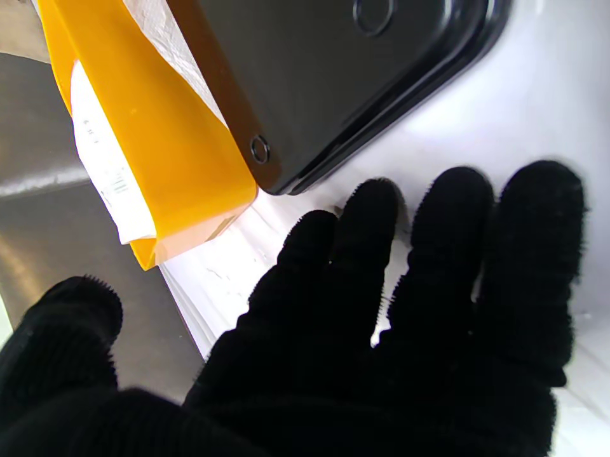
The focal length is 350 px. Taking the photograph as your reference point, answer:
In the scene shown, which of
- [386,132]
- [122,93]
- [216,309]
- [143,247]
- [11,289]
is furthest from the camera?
[11,289]

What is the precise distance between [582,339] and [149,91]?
20.0cm

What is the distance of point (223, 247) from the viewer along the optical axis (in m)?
0.267

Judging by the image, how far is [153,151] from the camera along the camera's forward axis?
167mm

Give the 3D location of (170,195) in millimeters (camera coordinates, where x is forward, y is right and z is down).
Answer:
(168, -66, -16)

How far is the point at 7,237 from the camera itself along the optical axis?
0.428m

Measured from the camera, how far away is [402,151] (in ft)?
0.382

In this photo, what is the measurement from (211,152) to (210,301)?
8.20 inches

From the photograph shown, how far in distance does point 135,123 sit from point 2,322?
403 millimetres

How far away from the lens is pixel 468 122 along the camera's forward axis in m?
0.097

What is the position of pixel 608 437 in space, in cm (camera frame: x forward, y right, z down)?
(9.9, 8.5, 5.9)

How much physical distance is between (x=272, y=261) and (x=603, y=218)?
6.27 inches

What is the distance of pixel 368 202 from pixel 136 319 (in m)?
0.457

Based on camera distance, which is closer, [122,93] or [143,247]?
[122,93]

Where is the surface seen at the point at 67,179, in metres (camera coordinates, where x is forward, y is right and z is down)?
(0.496, -0.352, -0.073)

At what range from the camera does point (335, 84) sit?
105 mm

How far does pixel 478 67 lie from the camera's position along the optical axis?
0.091 meters

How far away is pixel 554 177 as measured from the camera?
0.087 meters

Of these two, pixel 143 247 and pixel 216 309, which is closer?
pixel 143 247

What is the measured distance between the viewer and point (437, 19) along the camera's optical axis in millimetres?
76

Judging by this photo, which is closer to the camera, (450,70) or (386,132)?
(450,70)

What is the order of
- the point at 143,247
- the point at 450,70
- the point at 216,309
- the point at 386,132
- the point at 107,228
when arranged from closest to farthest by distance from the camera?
the point at 450,70 → the point at 386,132 → the point at 143,247 → the point at 216,309 → the point at 107,228

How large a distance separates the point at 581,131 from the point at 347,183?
2.97 inches
